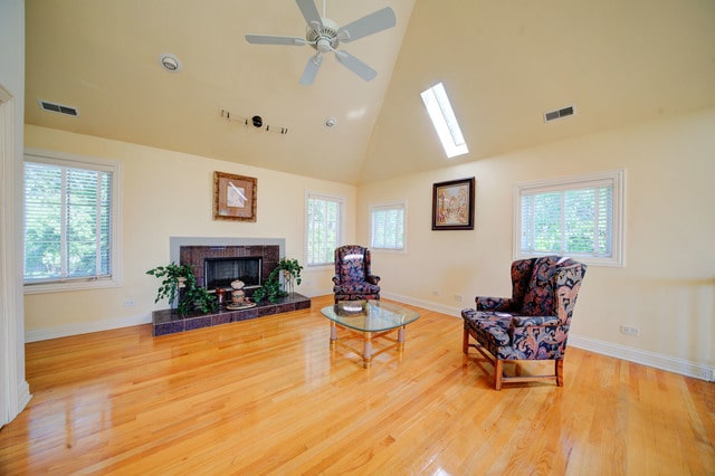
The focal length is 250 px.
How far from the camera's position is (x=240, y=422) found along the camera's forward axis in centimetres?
177

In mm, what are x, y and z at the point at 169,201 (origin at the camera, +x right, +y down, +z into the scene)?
(-2842, -548, 3816)

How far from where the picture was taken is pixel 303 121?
406 centimetres

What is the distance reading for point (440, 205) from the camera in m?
4.52

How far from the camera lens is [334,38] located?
2180mm

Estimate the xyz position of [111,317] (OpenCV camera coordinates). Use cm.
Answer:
(-333, 108, 342)

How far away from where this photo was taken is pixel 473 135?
12.5 feet

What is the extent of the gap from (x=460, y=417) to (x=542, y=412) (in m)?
0.66

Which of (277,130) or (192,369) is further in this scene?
(277,130)

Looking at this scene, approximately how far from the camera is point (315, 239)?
5.51m

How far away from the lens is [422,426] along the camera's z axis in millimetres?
1771

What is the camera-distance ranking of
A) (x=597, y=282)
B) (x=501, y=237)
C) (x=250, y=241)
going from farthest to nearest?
(x=250, y=241), (x=501, y=237), (x=597, y=282)

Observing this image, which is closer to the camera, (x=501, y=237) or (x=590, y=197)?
(x=590, y=197)

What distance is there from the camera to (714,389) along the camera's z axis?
225 centimetres

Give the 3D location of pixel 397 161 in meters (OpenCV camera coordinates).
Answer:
(0.77, -1.49, 4.92)

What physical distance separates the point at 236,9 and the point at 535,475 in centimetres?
445

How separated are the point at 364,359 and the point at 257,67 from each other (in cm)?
364

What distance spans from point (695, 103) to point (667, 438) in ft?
9.91

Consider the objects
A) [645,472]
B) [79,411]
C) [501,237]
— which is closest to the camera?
[645,472]

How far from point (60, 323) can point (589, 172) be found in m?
6.73

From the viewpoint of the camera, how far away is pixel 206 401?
2.00 metres

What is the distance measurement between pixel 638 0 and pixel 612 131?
125 centimetres

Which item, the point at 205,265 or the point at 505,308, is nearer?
the point at 505,308
